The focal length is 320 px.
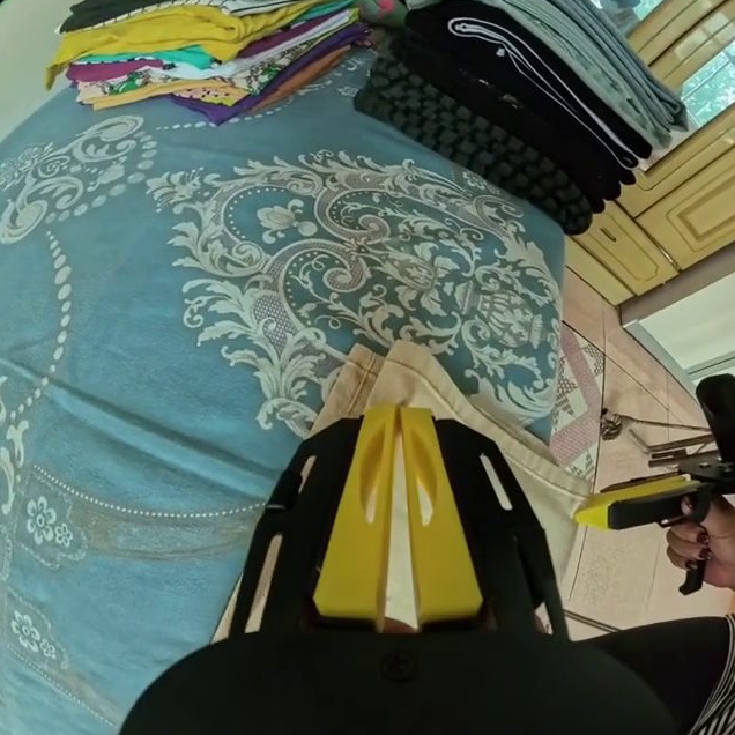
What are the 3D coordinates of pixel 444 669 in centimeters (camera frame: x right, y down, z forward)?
(1.2, 5.0, 3.7)

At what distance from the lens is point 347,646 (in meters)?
0.043

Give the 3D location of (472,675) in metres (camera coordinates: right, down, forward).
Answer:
(0.016, 0.050, 0.036)

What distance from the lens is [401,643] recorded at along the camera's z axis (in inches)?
1.69

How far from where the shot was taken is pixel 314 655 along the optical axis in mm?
42

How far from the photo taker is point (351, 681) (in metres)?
0.037

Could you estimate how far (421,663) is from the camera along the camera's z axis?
0.039m

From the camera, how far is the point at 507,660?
3.7cm

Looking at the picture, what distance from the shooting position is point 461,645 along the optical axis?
0.135 ft

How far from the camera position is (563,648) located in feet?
0.119

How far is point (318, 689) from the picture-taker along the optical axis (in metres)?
0.036

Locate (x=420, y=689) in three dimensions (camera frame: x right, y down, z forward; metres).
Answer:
(0.007, 0.051, 0.035)
